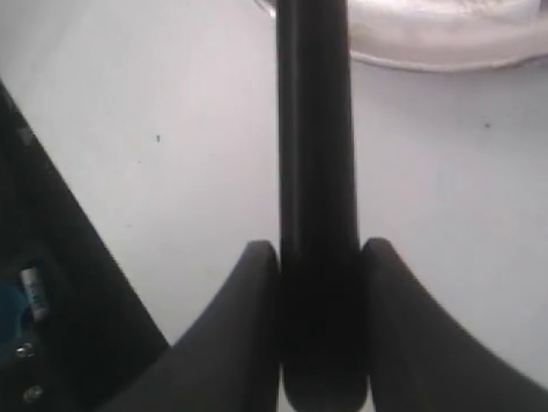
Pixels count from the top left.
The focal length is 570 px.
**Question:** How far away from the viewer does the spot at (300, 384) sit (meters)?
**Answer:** 0.116 m.

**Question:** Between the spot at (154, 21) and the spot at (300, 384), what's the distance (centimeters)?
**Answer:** 23.4 cm.

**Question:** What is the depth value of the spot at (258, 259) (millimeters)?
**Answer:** 115 mm.

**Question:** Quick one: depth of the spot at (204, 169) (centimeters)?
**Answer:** 29.0 cm.

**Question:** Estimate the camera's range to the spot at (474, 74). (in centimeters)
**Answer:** 21.0 cm.

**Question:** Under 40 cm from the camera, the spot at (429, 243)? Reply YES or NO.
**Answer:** YES.

